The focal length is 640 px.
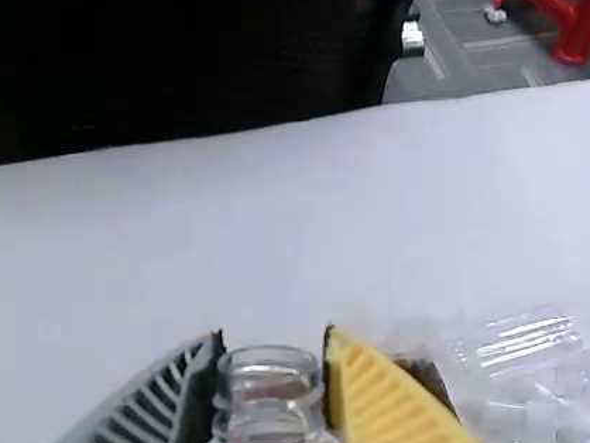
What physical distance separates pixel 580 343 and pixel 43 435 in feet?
1.137

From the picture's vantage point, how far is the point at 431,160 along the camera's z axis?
50.6 cm

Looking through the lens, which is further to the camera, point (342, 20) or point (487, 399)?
point (342, 20)

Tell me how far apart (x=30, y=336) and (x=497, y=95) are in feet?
1.358

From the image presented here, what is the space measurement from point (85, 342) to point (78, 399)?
35 millimetres

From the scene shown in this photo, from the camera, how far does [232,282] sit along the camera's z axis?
1.390 ft

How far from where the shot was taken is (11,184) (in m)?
0.445

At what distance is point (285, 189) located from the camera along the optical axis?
1.561 feet

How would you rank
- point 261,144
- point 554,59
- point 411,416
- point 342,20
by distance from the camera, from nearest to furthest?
point 411,416 → point 261,144 → point 342,20 → point 554,59

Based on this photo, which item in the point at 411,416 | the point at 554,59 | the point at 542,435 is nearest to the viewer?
the point at 411,416

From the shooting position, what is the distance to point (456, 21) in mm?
1886

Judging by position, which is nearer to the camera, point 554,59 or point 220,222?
point 220,222

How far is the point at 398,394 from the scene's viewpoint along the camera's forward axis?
4.28 inches

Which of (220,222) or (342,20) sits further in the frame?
(342,20)

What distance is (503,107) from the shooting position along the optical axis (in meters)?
0.543

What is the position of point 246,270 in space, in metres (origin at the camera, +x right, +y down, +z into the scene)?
(-0.033, 0.033, 0.431)

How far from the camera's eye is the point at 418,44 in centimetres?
77.8

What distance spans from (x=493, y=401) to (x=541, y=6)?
1.682 m

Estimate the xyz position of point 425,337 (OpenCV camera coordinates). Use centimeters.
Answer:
(8.7, 7.7, 42.5)

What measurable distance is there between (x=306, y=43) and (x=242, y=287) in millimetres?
321

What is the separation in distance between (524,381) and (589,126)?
0.244 m

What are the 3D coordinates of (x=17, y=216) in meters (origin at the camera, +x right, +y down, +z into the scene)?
(-0.185, -0.003, 0.424)

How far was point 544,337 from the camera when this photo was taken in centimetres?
43.7
